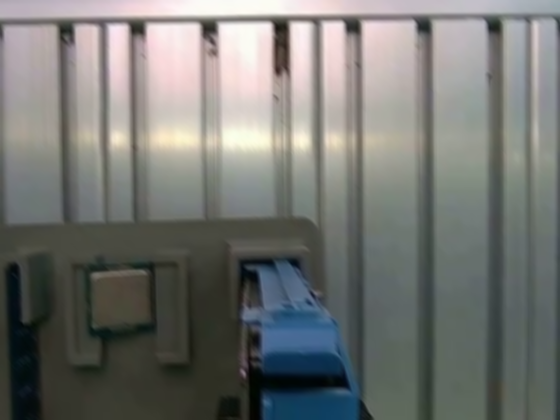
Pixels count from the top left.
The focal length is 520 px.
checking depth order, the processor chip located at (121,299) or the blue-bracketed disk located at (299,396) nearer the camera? blue-bracketed disk
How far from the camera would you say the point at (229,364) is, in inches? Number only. 11.0
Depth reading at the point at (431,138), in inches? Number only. 11.6
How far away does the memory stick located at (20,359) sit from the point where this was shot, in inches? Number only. 10.2
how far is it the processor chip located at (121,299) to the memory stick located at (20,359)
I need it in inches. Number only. 2.4
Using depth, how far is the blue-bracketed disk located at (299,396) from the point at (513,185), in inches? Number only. 9.1
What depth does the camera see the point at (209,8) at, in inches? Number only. 11.3
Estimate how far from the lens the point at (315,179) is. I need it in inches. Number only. 11.5
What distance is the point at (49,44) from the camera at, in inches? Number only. 11.1
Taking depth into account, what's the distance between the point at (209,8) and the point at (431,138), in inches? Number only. 5.7
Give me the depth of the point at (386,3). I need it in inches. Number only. 11.5
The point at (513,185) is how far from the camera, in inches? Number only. 11.7
